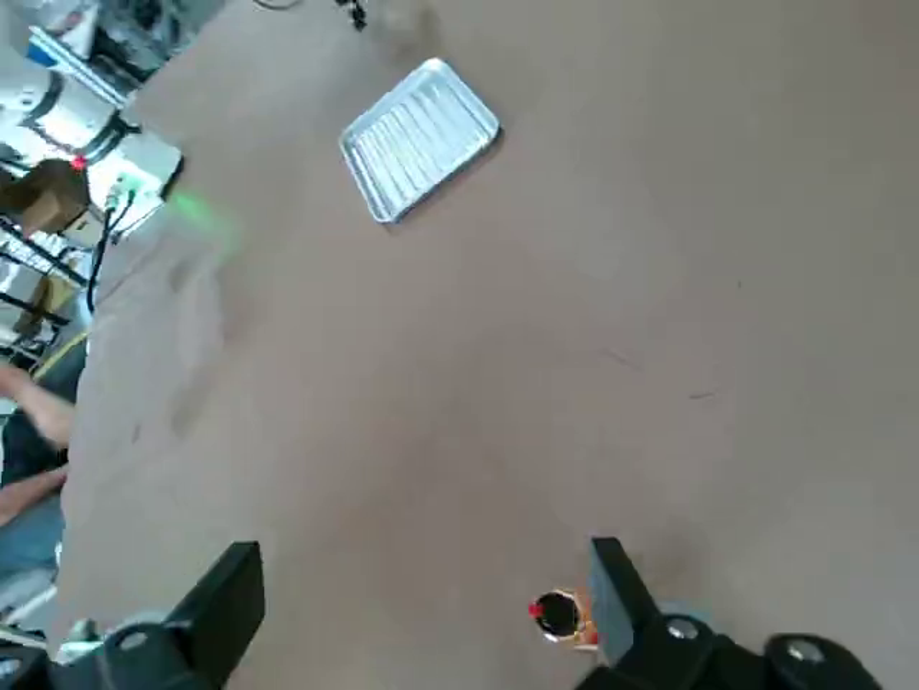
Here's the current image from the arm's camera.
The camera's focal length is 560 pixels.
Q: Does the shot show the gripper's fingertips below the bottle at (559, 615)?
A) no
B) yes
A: A
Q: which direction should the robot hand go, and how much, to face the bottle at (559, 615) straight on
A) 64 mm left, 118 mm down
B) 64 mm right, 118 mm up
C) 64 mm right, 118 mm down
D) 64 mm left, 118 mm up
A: C
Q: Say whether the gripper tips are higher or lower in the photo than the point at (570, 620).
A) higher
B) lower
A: A
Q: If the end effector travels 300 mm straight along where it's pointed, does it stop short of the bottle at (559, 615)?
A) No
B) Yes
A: A
